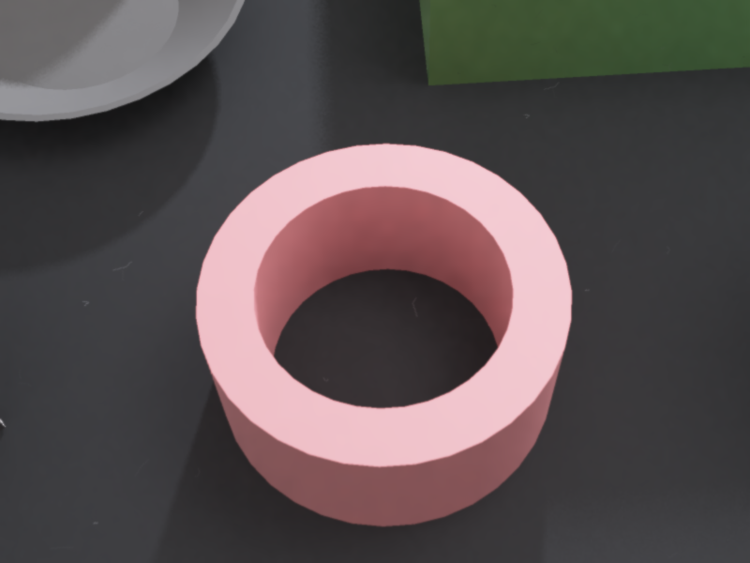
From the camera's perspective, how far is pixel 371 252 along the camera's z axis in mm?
357

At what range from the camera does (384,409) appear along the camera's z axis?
285mm

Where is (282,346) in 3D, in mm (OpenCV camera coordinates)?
(-31, 22, 351)

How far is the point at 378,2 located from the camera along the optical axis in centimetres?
43.6

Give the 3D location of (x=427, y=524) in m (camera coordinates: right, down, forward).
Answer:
(0.016, 0.074, 0.317)

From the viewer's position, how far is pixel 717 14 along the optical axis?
0.386m

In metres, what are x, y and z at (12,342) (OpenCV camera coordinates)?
(-0.123, 0.021, 0.355)

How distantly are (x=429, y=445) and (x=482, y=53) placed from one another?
0.178 meters

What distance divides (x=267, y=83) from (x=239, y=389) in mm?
165

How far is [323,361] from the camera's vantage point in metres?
0.347

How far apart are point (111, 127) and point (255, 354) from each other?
0.498 feet

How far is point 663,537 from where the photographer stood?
0.313m

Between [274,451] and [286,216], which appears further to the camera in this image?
[286,216]

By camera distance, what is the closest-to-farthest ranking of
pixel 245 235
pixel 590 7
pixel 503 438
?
pixel 503 438
pixel 245 235
pixel 590 7

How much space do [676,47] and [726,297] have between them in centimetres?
10.5

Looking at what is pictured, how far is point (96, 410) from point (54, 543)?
4.5 centimetres

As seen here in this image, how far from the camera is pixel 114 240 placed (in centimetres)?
37.6

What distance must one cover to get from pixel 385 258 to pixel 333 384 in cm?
4.8

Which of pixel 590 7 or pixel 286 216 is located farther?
pixel 590 7

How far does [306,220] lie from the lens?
1.069 feet

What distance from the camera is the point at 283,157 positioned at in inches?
15.50

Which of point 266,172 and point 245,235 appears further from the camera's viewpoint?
point 266,172

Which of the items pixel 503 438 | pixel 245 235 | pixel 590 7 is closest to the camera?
pixel 503 438
